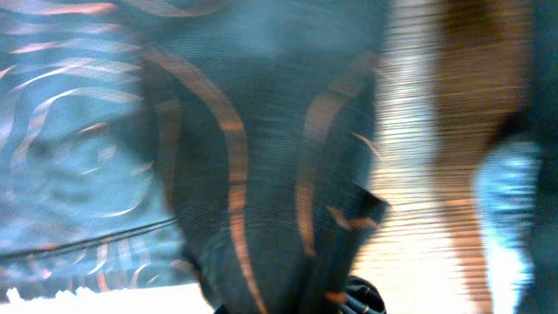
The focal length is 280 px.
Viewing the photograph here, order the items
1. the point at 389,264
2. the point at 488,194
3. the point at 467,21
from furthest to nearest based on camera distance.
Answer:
the point at 389,264 > the point at 488,194 > the point at 467,21

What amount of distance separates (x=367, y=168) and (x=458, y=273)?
10.8cm

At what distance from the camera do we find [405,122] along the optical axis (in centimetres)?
11.2

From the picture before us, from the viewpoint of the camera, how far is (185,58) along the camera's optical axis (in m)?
0.106

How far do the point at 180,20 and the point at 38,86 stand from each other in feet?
0.236

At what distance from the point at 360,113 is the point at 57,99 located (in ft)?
0.421

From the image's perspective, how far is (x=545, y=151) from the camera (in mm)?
93

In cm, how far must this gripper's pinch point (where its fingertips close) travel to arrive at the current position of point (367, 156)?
6.0

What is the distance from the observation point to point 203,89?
111mm

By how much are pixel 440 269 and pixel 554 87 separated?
12.6 centimetres

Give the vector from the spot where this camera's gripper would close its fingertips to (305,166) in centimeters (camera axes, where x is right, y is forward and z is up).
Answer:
(1.3, 3.1, 3.0)

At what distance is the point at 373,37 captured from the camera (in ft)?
0.304

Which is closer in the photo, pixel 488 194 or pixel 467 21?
pixel 467 21

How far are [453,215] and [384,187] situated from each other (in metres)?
0.043

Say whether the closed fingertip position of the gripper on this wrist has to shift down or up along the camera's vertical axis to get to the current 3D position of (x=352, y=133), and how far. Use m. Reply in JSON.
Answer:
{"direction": "up", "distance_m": 0.044}

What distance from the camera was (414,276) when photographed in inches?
7.04

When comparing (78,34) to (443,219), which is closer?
(78,34)

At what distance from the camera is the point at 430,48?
0.094 meters

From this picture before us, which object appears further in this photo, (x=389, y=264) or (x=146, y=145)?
(x=389, y=264)

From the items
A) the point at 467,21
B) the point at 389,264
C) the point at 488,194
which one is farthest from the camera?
the point at 389,264

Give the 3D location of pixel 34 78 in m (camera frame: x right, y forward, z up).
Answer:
(-0.100, 0.116, 0.032)

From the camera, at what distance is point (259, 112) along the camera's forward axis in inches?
4.42

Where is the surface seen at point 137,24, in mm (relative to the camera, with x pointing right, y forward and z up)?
(-50, 101, 47)

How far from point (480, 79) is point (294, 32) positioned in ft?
0.223

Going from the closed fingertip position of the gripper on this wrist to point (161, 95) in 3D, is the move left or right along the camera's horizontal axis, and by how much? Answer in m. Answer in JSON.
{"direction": "left", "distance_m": 0.048}

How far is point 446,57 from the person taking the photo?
0.095 metres

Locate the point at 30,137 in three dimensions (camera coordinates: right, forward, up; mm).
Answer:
(-117, 134, 9)
